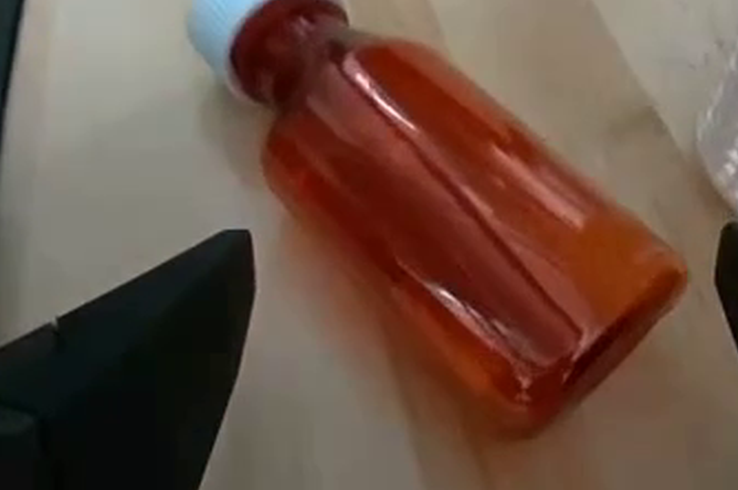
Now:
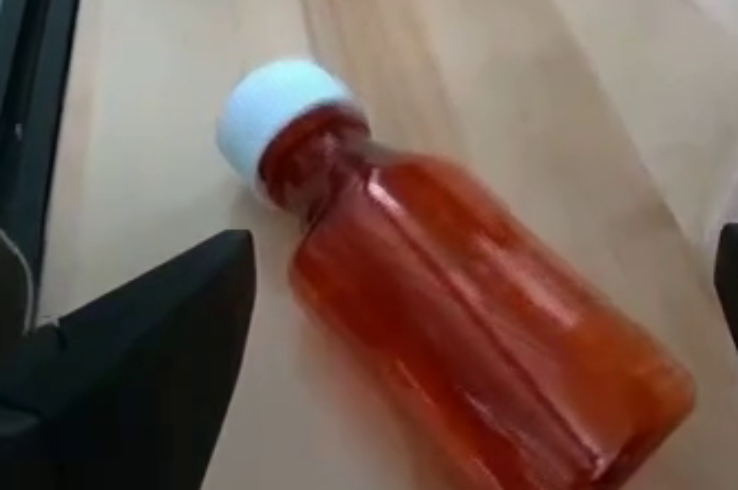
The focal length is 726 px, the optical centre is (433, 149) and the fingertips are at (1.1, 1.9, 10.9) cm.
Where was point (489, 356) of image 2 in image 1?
[475, 237]
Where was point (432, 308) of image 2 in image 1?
[412, 189]
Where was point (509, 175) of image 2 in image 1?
[493, 80]
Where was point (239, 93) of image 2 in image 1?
out of view
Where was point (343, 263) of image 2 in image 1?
[319, 148]
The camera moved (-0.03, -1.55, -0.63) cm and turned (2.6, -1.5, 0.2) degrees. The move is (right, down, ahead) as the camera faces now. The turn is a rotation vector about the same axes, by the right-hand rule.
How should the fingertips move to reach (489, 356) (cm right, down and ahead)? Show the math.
Same point in image 1: (475, 237)
Lens distortion: small
With the camera's turn undone = (475, 237) rotated by (-2.6, 1.5, -0.2) degrees = (495, 271)
Shift in y = 271 - 356 = -85 px
Pixels from centre = 271 - 149 = 122 px
Depth = (focal length * move down - pixels from centre * move ahead) / shift = (726 * (-1.55) - 122 * (-0.63)) / (-85) = (-1125.3 - (-76.86)) / (-85) = -1048.44 / (-85) = 12.3 cm
Right of the camera = (x - centre x) * depth / focal length = (489 - 433) * 12.3 / 726 = 0.9 cm
Down from the camera = (y - centre y) * depth / focal length = (356 - 149) * 12.3 / 726 = 3.5 cm
From the fingertips = (right, down, depth) - fingertips = (0.9, 3.5, 12.3) - (1.1, 1.9, 10.9) = (-0.2, 1.6, 1.4) cm
If I closed now, would that point be between the fingertips? no
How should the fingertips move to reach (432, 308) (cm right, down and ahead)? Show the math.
Same point in image 1: (412, 189)
Lens distortion: small
With the camera's turn undone = (412, 189) rotated by (-2.6, 1.5, -0.2) degrees = (431, 222)
Shift in y = 222 - 308 = -86 px
Pixels from centre = 222 - 149 = 73 px
Depth = (focal length * move down - pixels from centre * move ahead) / shift = (726 * (-1.55) - 73 * (-0.63)) / (-86) = (-1125.3 - (-45.99)) / (-86) = -1079.31 / (-86) = 12.6 cm
Right of the camera = (x - centre x) * depth / focal length = (432 - 433) * 12.6 / 726 = 0.0 cm
Down from the camera = (y - centre y) * depth / focal length = (308 - 149) * 12.6 / 726 = 2.8 cm
From the fingertips = (right, down, depth) - fingertips = (0.0, 2.8, 12.6) - (1.1, 1.9, 10.9) = (-1.1, 0.9, 1.7) cm
If I closed now, would that point be between the fingertips? maybe
